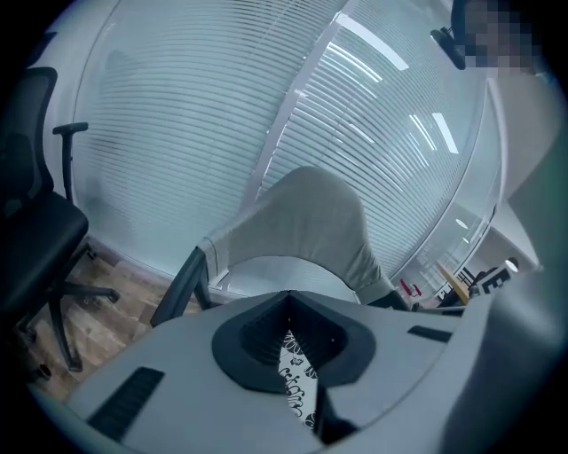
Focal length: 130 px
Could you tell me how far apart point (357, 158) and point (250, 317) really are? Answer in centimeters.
About 52.6 centimeters, straight-line.

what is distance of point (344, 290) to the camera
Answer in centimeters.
Close to 76.7 centimeters.

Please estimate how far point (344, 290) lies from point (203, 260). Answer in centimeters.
~85.5 centimeters

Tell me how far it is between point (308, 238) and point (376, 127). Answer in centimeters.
46.6 centimeters

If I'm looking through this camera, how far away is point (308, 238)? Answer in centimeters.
38.3 centimeters, roughly.

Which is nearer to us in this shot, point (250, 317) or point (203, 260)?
Should be point (250, 317).

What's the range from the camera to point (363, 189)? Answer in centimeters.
That's 46.5 centimeters.

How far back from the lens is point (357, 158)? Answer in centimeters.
That's 40.8 centimeters.

